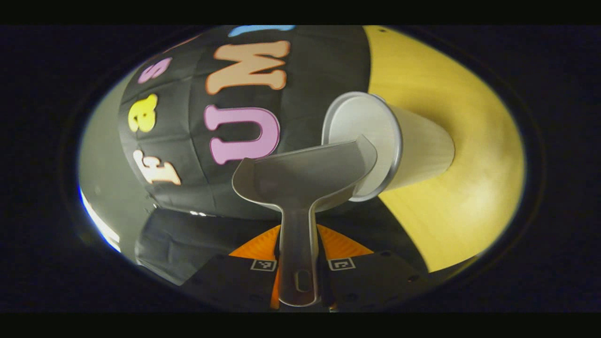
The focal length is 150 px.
Please tell me whether the spot at pixel column 274, row 234 or the spot at pixel column 232, row 259 is farther from the camera.
=> The spot at pixel column 274, row 234.
Which is closer to where the photo was taken from, the spot at pixel column 358, row 247 or the spot at pixel column 326, row 261?
=> The spot at pixel column 326, row 261.
distance camera the spot at pixel column 333, row 259
=> 6.6 cm.
Work out how far the spot at pixel column 221, row 256 is from the camera's viewpoint.
=> 6.4 cm.
From this vantage point, how far off is the spot at pixel column 241, row 252?
=> 7.9 cm.
